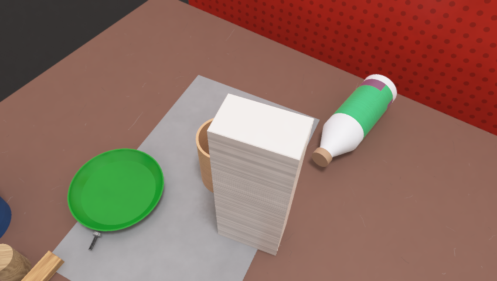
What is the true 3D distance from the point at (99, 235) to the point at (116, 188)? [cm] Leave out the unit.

8

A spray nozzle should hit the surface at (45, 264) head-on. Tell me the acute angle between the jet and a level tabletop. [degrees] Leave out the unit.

90

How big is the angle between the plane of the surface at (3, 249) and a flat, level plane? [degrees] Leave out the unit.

0

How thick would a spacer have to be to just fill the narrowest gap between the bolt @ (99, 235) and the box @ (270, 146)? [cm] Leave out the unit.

17

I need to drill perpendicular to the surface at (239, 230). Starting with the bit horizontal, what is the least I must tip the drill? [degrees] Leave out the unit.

0

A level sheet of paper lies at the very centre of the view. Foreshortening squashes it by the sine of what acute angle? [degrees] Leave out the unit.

54

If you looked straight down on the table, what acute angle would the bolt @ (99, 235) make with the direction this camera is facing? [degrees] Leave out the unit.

10

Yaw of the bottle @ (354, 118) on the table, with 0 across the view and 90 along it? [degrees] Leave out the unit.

51

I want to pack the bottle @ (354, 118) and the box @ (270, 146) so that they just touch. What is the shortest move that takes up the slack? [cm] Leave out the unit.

11

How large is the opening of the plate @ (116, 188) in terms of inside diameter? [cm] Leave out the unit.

14

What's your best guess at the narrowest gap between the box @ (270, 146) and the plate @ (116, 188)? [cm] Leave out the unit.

10

